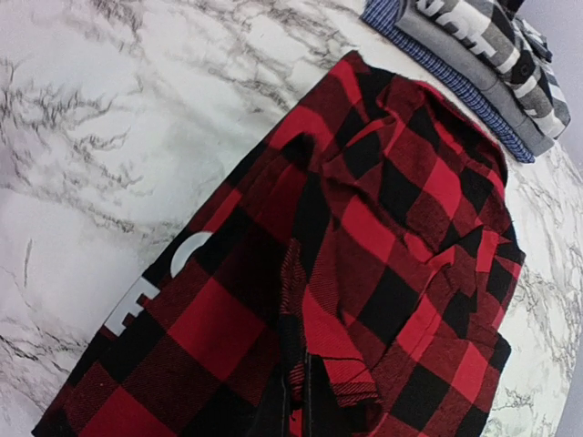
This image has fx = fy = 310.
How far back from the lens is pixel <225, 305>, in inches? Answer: Roughly 6 in.
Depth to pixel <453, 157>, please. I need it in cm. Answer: Estimated at 26 cm.
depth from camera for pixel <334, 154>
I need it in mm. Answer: Somewhere near 213 mm.
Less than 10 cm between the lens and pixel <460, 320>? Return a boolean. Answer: False
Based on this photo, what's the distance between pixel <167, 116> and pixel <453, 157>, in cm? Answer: My estimate is 24 cm.
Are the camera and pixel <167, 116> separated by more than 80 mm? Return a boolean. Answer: True
